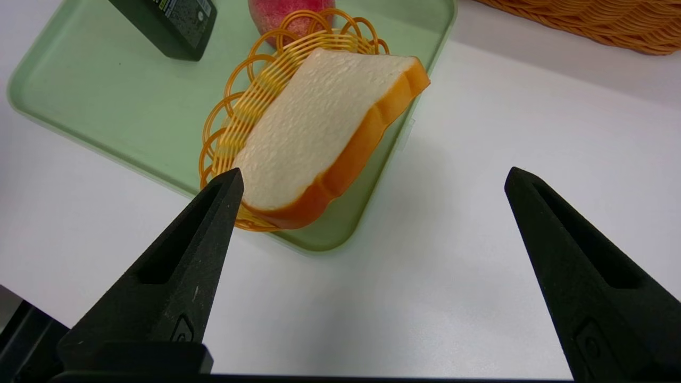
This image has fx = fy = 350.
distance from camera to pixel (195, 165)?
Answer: About 12.1 inches from the camera.
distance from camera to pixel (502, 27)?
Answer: About 12.0 inches from the camera.
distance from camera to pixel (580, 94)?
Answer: About 11.1 inches from the camera.
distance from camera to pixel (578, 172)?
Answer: About 10.6 inches from the camera.
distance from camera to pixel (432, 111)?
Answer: About 11.6 inches from the camera.
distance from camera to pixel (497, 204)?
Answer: About 10.6 inches from the camera.
